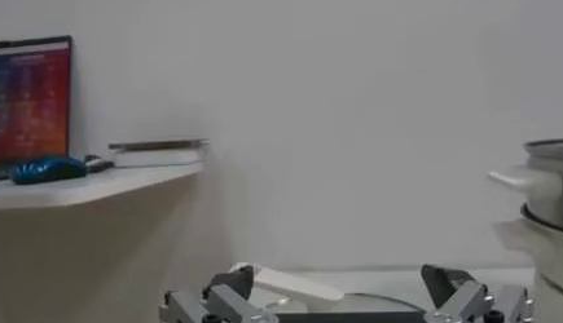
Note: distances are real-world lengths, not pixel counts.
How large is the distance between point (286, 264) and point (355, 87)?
334mm

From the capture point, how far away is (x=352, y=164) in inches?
28.44

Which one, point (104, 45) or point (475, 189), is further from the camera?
point (104, 45)

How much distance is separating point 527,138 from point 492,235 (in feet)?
0.56

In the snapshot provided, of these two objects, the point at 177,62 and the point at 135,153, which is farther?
the point at 177,62

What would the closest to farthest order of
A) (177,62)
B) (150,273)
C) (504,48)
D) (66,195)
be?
(66,195) < (504,48) < (177,62) < (150,273)

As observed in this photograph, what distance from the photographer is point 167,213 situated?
79.2cm

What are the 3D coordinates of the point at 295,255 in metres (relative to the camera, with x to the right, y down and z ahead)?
(0.027, 0.168, 0.757)

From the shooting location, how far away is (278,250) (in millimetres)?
762

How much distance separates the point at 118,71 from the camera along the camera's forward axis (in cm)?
78.1

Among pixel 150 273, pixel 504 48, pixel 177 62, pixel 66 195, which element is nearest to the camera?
pixel 66 195

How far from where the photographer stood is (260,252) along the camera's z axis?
2.522ft

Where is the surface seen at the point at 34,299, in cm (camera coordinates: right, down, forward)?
(-48.1, 27.0, 86.0)

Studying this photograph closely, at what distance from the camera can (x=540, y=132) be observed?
2.161 ft

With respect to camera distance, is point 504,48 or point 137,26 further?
point 137,26

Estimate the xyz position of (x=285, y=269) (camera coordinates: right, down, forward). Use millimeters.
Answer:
(8, 195, 765)

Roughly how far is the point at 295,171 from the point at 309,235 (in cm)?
11.7

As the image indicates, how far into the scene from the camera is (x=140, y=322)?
0.82 meters

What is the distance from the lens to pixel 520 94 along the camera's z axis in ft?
2.16

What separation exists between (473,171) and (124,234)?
0.63 metres

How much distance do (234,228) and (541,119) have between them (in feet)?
1.81

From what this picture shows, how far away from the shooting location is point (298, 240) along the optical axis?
0.75 metres

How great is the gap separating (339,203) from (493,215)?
260 millimetres
